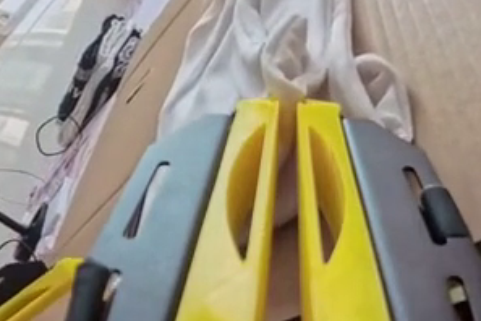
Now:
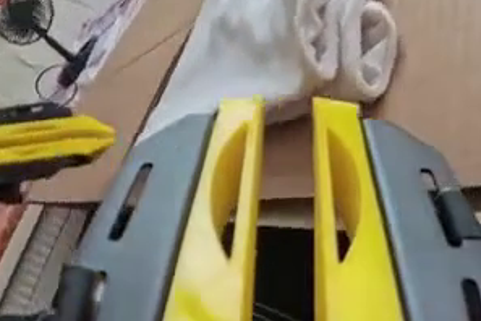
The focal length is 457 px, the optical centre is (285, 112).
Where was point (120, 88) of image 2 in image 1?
[85, 244]
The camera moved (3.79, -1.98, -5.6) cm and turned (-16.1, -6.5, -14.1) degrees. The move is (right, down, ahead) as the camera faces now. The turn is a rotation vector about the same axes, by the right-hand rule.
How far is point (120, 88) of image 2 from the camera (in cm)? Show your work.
In image 1: (85, 244)
Lens distortion: too large to triangulate
Depth ≈ 87.3 cm
